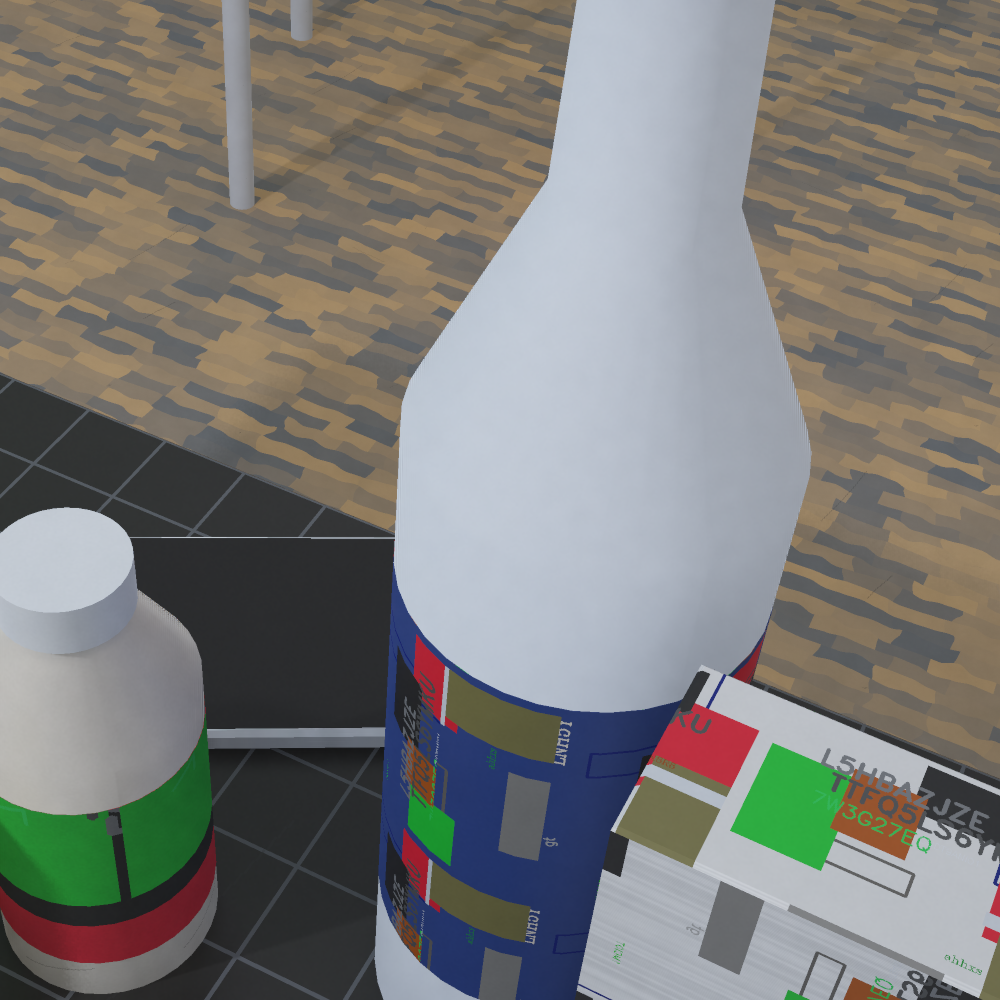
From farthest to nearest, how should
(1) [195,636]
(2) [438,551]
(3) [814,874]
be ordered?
(1) [195,636], (2) [438,551], (3) [814,874]

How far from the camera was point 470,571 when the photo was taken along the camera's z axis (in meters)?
0.30

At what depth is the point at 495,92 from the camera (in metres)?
2.17

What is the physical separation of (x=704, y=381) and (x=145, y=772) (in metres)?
0.17

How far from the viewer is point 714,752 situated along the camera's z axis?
273 mm

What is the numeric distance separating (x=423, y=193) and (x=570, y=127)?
5.812ft

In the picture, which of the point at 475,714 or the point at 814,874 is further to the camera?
the point at 475,714

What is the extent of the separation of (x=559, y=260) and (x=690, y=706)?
0.247ft

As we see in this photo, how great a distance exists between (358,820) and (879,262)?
1620 millimetres

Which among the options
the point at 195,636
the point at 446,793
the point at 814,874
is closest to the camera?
the point at 814,874

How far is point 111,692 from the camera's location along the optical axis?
365 millimetres

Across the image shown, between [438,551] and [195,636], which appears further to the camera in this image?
[195,636]

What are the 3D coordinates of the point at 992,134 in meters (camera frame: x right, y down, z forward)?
(0.629, -0.467, 2.195)

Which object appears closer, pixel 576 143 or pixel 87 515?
pixel 576 143

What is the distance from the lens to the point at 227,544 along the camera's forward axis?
531 millimetres

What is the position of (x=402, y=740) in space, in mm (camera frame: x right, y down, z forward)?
(-20, 50, 356)

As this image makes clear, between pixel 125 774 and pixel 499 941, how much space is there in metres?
0.09

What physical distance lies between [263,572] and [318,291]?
1.37 metres

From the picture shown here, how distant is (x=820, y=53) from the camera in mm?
2307

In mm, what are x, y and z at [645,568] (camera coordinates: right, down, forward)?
(25, 12, 290)

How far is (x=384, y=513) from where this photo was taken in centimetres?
163.1

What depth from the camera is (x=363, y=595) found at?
52.1cm

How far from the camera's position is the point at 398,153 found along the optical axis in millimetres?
2062
